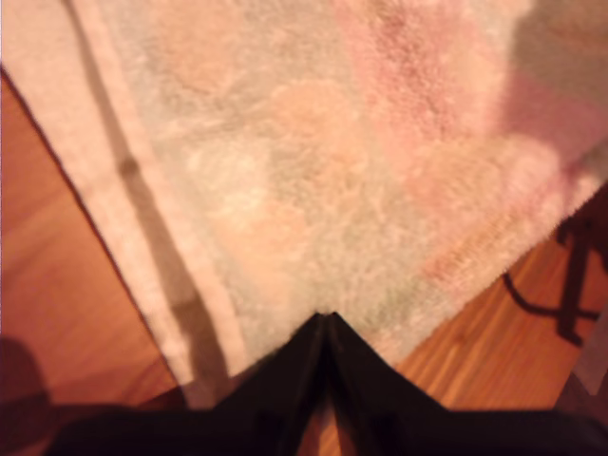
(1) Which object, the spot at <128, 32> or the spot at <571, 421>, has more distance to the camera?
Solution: spot at <128, 32>
